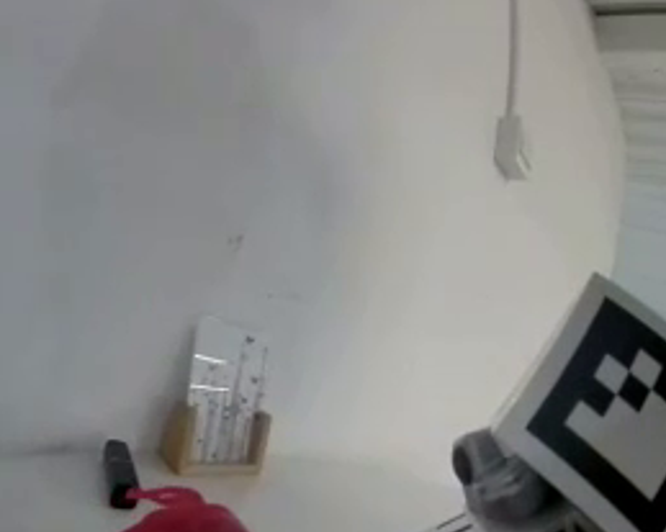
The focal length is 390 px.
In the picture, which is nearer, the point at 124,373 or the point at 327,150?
the point at 124,373

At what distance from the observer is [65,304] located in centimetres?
23.7

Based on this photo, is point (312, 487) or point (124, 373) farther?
point (312, 487)

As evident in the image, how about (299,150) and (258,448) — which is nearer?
(258,448)

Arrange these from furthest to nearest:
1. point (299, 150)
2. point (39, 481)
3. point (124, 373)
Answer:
point (299, 150)
point (124, 373)
point (39, 481)

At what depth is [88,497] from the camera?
7.47 inches

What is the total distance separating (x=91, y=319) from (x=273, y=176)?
218 mm

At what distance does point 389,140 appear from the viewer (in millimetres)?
516

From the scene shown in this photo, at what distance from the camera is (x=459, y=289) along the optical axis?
68.7 cm

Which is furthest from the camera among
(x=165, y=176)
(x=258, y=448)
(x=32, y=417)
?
(x=258, y=448)

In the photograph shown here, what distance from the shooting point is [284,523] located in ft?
0.888

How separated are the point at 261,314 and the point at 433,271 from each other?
0.322 meters

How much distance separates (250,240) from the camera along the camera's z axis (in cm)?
36.9

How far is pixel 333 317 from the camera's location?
45.9 centimetres

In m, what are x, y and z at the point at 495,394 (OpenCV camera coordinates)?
(0.386, 0.269, 0.918)

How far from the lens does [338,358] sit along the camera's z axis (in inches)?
18.55

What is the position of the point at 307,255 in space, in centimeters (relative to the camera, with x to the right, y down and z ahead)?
(-2.6, -1.1, 42.3)

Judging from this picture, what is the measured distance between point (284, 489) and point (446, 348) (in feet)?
1.386

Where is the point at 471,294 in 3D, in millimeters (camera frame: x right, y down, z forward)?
(241, 41, 730)

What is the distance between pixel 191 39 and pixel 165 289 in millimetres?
214

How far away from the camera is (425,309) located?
2.013 feet

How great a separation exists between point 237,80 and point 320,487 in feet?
1.319

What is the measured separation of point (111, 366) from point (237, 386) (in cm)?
12.5
